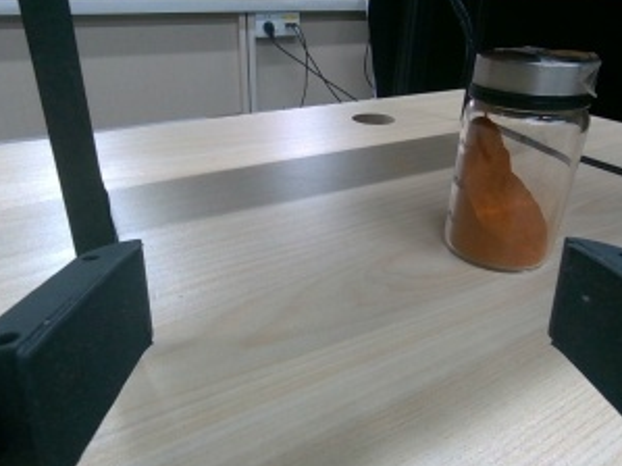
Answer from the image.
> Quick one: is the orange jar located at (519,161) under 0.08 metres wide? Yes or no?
Yes
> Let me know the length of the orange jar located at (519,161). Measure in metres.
0.11 metres, roughly.
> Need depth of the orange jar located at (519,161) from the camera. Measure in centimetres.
It's about 22 centimetres away.
